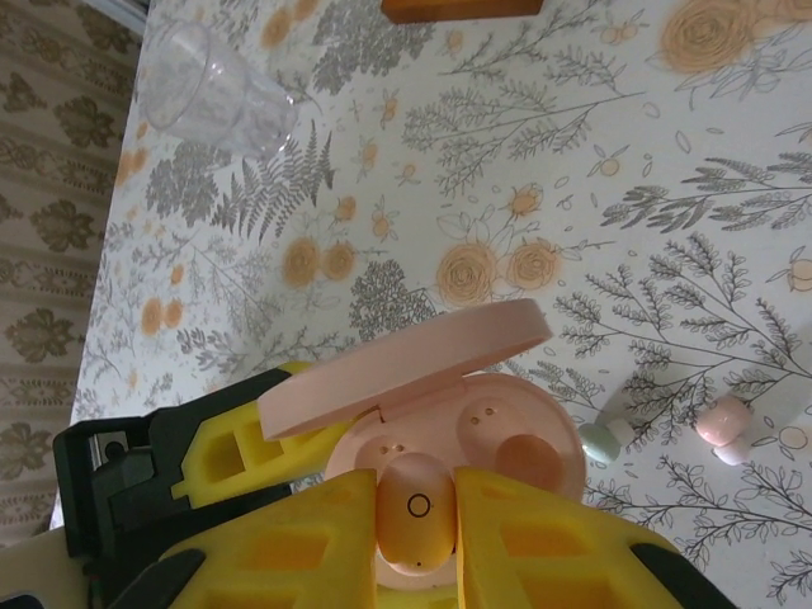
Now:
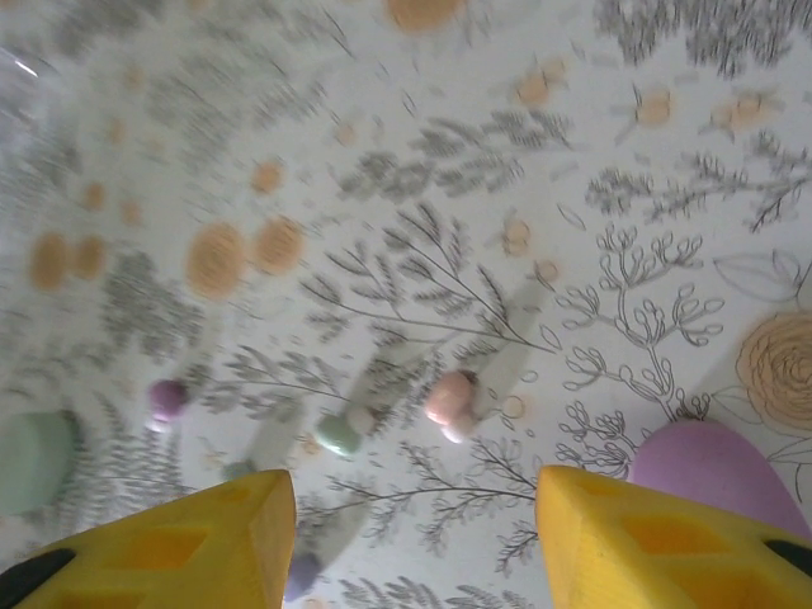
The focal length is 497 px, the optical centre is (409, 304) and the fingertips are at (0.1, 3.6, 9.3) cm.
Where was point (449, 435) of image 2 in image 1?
[723, 457]
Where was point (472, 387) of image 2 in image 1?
[749, 414]
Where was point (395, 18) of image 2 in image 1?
[670, 60]
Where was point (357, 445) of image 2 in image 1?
[613, 455]
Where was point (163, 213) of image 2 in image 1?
[415, 228]
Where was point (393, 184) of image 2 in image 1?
[661, 215]
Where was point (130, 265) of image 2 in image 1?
[379, 271]
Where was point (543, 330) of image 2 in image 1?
out of view
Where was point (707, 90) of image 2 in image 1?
out of view
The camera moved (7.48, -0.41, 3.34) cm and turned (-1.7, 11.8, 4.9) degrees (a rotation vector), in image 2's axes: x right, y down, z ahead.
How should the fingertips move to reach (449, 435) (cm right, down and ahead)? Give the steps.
Match in image 1: (723, 457)
Lens distortion: small
Without the rotation = (723, 457) rotated by (1.7, -11.8, -4.9) degrees = (603, 406)
Parallax in x = 603 - 449 = 154 px
Pixels from centre = 603 - 409 = 194 px
Depth = (focal length * move right - pixels from centre * move ahead) / parallax = (497 * 7.48 - 194 * 3.34) / 154 = (3717.56 - 647.96) / 154 = 3069.6 / 154 = 19.9 cm
Right of the camera = (x - centre x) * depth / focal length = (449 - 409) * 19.9 / 497 = 1.6 cm
Down from the camera = (y - centre y) * depth / focal length = (435 - 304) * 19.9 / 497 = 5.2 cm
From the fingertips = (right, down, depth) - fingertips = (1.6, 5.2, 19.9) - (0.1, 3.6, 9.3) = (1.5, 1.6, 10.6) cm
Would closing now pinch that exact spot? no
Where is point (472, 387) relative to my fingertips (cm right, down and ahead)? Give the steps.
Match in image 1: (749, 414)
Lens distortion: small
Without the rotation = (749, 414) rotated by (1.7, -11.8, -4.9) degrees = (621, 366)
Parallax in x = 621 - 472 = 149 px
Pixels from centre = 621 - 409 = 212 px
Depth = (focal length * move right - pixels from centre * move ahead) / parallax = (497 * 7.48 - 212 * 3.34) / 149 = (3717.56 - 708.08) / 149 = 3009.48 / 149 = 20.2 cm
Right of the camera = (x - centre x) * depth / focal length = (472 - 409) * 20.2 / 497 = 2.6 cm
Down from the camera = (y - centre y) * depth / focal length = (387 - 304) * 20.2 / 497 = 3.4 cm
From the fingertips = (right, down, depth) - fingertips = (2.6, 3.4, 20.2) - (0.1, 3.6, 9.3) = (2.5, -0.2, 10.9) cm
Would closing now pinch that exact spot? no
